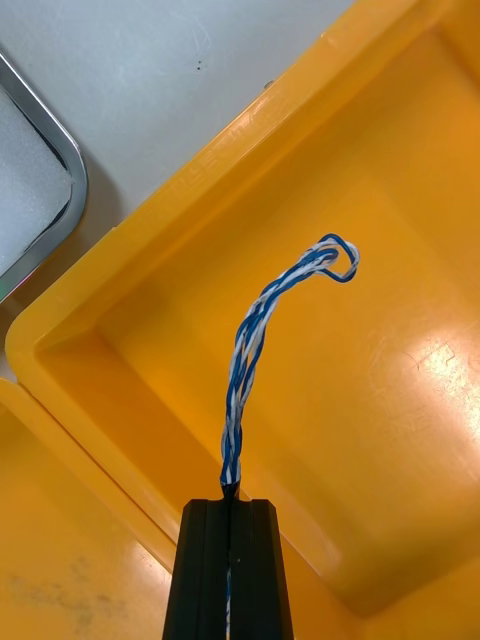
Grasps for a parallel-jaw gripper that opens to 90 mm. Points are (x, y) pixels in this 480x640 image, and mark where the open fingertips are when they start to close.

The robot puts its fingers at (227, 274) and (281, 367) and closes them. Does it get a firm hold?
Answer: Yes

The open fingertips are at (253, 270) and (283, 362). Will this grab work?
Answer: Yes

